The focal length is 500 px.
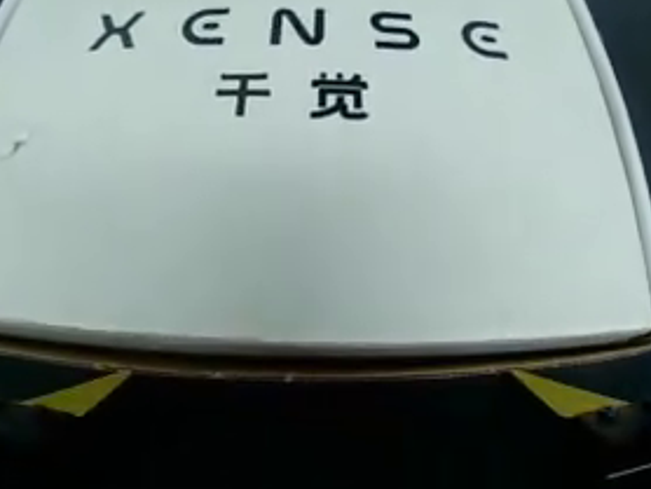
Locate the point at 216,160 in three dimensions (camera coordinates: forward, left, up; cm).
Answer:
(11.8, 2.7, 2.1)

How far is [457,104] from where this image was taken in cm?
12.7

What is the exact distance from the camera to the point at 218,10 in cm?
13.7

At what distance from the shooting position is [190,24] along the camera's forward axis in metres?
0.135

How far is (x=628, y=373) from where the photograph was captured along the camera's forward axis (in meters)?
0.150

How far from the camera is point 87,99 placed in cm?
12.4

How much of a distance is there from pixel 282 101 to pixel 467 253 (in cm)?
6.1

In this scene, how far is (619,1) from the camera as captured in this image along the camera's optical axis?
205mm

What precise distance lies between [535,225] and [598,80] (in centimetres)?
6.4

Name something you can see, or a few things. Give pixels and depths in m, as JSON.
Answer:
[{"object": "box", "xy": [289, 167], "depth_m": 0.118}]

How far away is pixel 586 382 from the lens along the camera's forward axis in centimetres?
13.9

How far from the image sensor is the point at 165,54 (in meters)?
0.130

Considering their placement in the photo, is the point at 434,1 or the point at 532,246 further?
the point at 434,1

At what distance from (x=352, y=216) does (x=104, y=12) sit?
0.107m

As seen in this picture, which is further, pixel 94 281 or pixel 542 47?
pixel 542 47

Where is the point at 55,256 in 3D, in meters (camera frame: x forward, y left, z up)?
(0.105, 0.064, -0.004)
